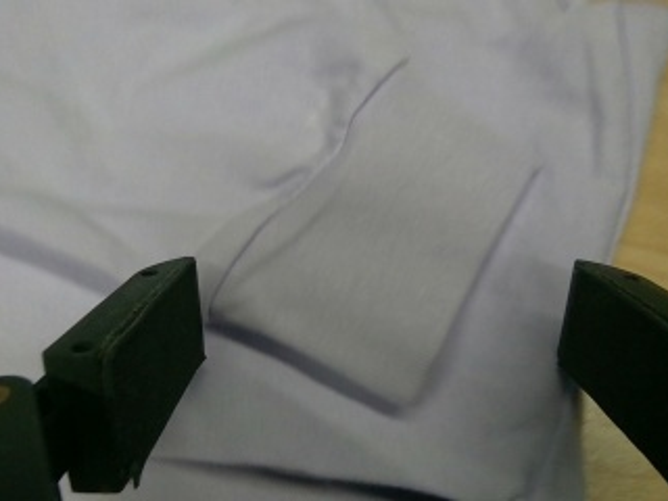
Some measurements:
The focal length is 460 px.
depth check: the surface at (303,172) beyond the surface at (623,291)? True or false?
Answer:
True.
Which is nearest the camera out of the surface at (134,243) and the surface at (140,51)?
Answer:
The surface at (134,243).
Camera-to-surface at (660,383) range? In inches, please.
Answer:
2.7 inches.
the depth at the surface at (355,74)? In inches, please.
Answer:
6.2 inches.
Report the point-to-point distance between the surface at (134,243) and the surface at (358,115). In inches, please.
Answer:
3.1 inches.
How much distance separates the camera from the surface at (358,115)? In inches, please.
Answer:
5.8 inches.
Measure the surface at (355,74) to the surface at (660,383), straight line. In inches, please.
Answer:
5.0 inches.
